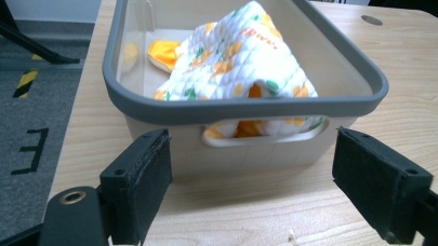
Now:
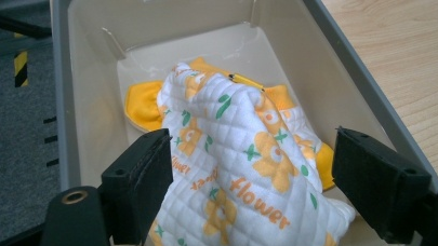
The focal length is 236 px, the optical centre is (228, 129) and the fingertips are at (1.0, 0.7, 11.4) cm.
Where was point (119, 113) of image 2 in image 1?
[142, 58]
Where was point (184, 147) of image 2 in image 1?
[195, 65]
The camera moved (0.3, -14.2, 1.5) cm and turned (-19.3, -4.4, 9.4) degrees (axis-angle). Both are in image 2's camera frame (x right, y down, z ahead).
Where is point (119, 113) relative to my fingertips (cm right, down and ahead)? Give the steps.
In image 1: (142, 58)
Lens distortion: small
Without the rotation = (142, 58) rotated by (19.3, 4.4, -9.4) degrees = (131, -21)
Disparity in y = -21 - 113 = -134 px
Pixels from centre = -21 - 129 = -150 px
Depth = (focal length * move down - pixels from centre * move ahead) / disparity = (236 * (-14.2) - (-150) * 1.5) / (-134) = (-3351.2 - (-225)) / (-134) = -3126.2 / (-134) = 23.3 cm
Right of the camera = (x - centre x) * depth / focal length = (119 - 228) * 23.3 / 236 = -10.8 cm
Down from the camera = (y - centre y) * depth / focal length = (113 - 129) * 23.3 / 236 = -1.6 cm
From the fingertips = (right, down, depth) - fingertips = (-10.8, -1.6, 23.3) - (1.0, 0.7, 11.4) = (-11.8, -2.3, 11.9) cm
If I closed now, would that point be between the fingertips? no
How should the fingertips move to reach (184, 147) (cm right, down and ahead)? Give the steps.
In image 1: (195, 65)
Lens distortion: small
Without the rotation = (195, 65) rotated by (19.3, 4.4, -9.4) degrees = (191, -25)
Disparity in y = -25 - 147 = -172 px
Pixels from centre = -25 - 129 = -154 px
Depth = (focal length * move down - pixels from centre * move ahead) / disparity = (236 * (-14.2) - (-154) * 1.5) / (-172) = (-3351.2 - (-231)) / (-172) = -3120.2 / (-172) = 18.1 cm
Right of the camera = (x - centre x) * depth / focal length = (184 - 228) * 18.1 / 236 = -3.4 cm
Down from the camera = (y - centre y) * depth / focal length = (147 - 129) * 18.1 / 236 = 1.4 cm
From the fingertips = (right, down, depth) - fingertips = (-3.4, 1.4, 18.1) - (1.0, 0.7, 11.4) = (-4.4, 0.7, 6.7) cm
If I closed now, would that point be between the fingertips? no
